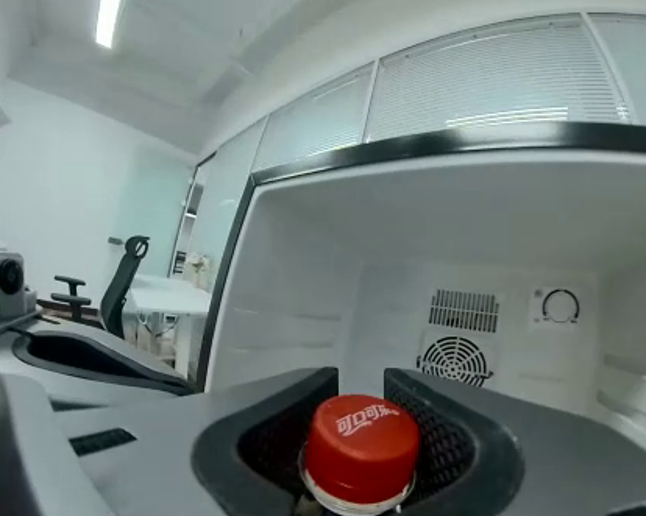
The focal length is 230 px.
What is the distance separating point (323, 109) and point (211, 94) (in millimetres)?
2798

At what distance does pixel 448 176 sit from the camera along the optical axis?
0.131 m

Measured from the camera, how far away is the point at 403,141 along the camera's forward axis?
149 mm

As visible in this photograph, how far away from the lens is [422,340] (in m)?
0.298

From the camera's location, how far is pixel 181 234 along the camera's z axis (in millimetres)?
3155

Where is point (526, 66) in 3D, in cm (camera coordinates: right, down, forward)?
(76.6, -76.5, 54.6)

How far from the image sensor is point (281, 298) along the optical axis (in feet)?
0.895

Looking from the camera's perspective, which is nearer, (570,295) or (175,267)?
(570,295)

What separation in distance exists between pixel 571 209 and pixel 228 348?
312 mm

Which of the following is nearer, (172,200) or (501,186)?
(501,186)

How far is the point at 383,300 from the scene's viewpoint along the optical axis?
350 millimetres

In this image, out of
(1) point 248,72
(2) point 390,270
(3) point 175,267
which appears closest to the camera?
(2) point 390,270

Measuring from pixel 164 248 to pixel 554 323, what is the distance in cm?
387.6

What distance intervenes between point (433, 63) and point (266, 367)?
135.5 cm

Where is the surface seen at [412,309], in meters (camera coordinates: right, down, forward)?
(0.127, 0.075, 0.318)

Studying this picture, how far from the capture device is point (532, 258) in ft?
0.631

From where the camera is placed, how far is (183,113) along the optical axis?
3107 millimetres
